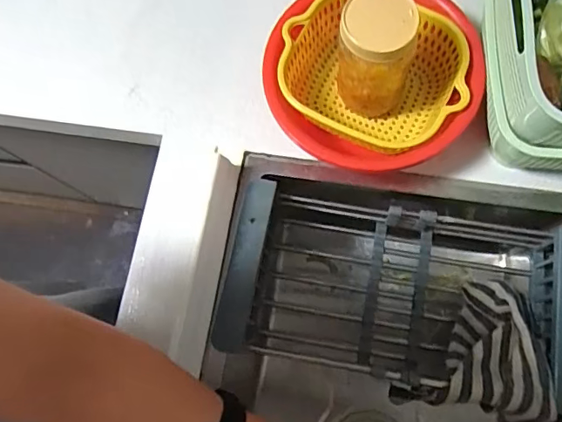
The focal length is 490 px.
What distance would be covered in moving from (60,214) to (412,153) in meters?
1.16

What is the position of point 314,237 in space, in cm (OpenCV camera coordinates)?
(5.4, 3.9, 72.6)

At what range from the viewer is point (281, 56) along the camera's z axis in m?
0.51

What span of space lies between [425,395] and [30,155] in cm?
77.5

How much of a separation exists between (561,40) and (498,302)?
29.5 cm

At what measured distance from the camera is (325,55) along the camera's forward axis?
0.58m

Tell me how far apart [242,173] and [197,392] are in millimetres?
268

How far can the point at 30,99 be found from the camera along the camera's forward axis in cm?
67.9

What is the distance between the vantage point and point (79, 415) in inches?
12.67

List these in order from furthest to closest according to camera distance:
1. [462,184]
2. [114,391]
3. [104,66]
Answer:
[104,66]
[462,184]
[114,391]

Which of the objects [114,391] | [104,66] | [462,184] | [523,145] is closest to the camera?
[114,391]

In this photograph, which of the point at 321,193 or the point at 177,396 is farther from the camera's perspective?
the point at 321,193

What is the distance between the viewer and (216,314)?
53.7cm

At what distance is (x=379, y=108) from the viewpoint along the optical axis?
21.35 inches

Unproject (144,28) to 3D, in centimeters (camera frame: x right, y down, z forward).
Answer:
(-16.9, -23.1, 62.3)

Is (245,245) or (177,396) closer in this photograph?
(177,396)

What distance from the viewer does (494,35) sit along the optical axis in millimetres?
454

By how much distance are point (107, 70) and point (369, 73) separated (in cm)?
34.9

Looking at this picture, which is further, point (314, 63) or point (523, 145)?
point (314, 63)

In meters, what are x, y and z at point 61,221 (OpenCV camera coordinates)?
(-0.572, 0.024, 1.338)

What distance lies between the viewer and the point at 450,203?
1.778 feet

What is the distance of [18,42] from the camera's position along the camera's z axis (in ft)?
2.19

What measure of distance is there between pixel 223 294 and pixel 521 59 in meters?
0.38
